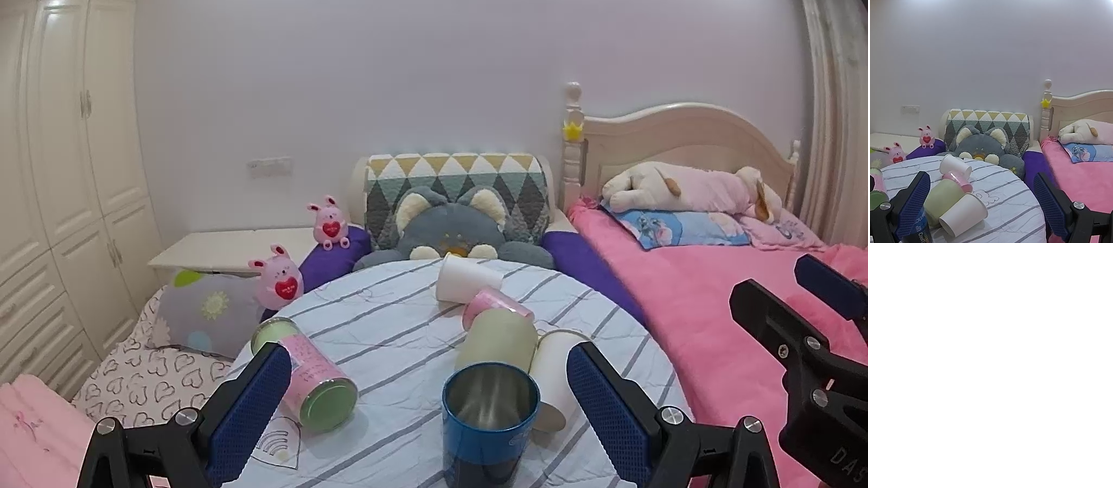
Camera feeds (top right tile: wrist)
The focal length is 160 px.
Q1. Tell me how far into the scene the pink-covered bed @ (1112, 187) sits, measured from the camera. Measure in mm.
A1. 591 mm

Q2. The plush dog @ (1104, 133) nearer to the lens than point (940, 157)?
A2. no

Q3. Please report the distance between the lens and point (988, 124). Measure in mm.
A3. 1203 mm

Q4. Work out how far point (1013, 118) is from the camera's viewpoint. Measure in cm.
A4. 123.5 cm

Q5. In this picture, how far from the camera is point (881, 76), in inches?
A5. 56.6 in

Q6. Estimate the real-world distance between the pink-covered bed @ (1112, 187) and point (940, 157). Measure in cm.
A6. 86.3 cm

